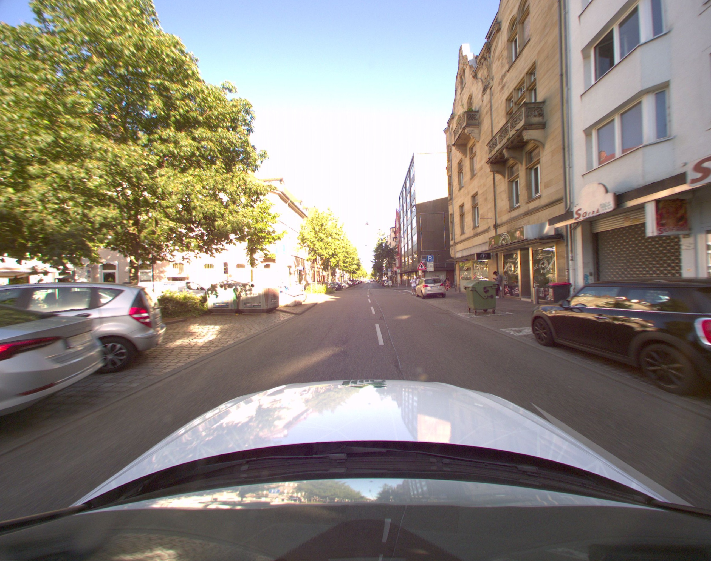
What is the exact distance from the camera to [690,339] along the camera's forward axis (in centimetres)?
319

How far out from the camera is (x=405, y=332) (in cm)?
764

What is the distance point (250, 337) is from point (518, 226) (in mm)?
14443

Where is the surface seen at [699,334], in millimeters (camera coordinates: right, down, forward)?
(4008, 648, 3143)

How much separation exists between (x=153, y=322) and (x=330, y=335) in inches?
156

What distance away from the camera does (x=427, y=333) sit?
24.6ft

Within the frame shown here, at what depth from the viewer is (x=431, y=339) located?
676 centimetres

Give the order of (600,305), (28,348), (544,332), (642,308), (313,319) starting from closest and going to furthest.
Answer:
(28,348) < (642,308) < (600,305) < (544,332) < (313,319)

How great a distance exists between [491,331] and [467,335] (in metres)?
0.90

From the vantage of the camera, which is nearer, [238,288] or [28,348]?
[28,348]

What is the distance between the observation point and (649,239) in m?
8.23

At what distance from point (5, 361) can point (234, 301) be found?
10166mm

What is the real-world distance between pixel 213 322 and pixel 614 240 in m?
15.6

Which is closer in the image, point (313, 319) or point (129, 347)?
point (129, 347)

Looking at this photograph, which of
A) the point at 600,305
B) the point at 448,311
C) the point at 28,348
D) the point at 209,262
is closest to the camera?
the point at 28,348

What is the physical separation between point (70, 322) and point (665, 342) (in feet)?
23.6

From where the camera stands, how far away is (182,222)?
9.36 meters

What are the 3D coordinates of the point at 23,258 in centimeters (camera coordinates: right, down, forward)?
(-913, -53, 720)

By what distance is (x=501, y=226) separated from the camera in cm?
1643

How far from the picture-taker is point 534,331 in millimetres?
6274

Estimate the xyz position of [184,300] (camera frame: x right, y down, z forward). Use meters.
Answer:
(-7.61, 0.91, 11.49)

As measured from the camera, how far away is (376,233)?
57672 millimetres

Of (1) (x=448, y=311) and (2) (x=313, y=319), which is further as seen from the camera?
(1) (x=448, y=311)
